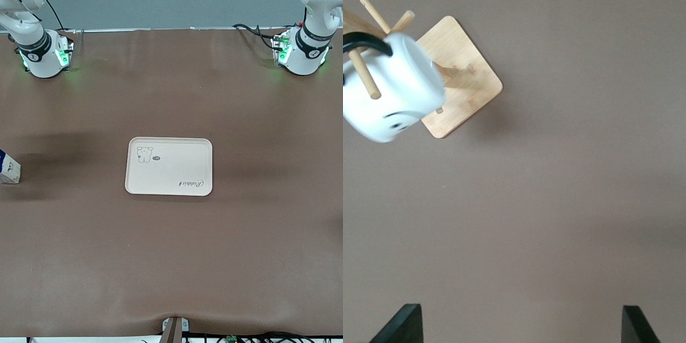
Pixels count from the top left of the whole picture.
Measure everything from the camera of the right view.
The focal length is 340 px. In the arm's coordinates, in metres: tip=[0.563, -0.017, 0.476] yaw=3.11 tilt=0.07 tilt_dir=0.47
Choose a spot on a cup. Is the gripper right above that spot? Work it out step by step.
Cup: pixel (389, 86)
Where the gripper would land: (555, 196)
Offset right in the picture: about -0.148 m
Offset up in the picture: about 0.150 m
Picture right, in the arm's axes = (cos(yaw), sin(yaw)) = (cos(3.11), sin(3.11)) = (-1.000, 0.032)
Picture up, in the arm's axes = (-sin(yaw), cos(yaw)) = (-0.032, -1.000)
Move = offset right * picture right + offset up * picture up = -0.148 * (-1.000, 0.032) + 0.150 * (-0.032, -1.000) = (0.143, -0.155) m
New position = tip + move = (0.563, -0.017) + (0.143, -0.155) = (0.706, -0.172) m
Distance to move = sqrt(0.143^2 + (-0.155)^2) = 0.211 m
Lined up (within 0.02 m)? 0.211 >= 0.02, so no
